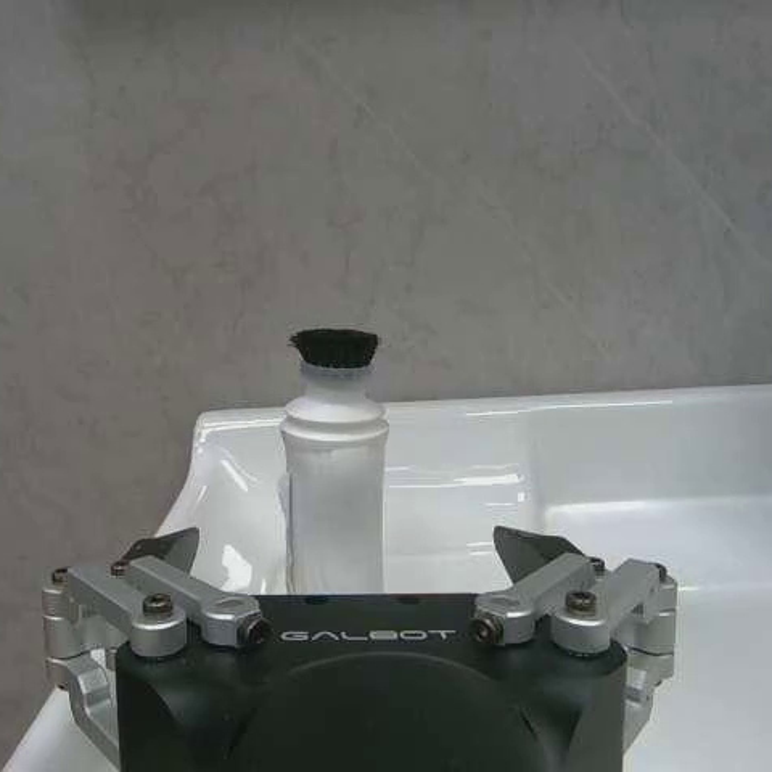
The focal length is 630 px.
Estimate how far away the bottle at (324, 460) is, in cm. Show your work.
Real size ≈ 3.5 cm
Endpoints: (287, 460), (383, 460)
Size in the image = 383 - 287 = 96 px
Distance = focal length · real size / size in the image = 630 · 3.5 / 96 = 23.0 cm
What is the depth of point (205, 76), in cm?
38.3
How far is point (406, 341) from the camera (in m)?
0.419
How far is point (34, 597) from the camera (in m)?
0.482
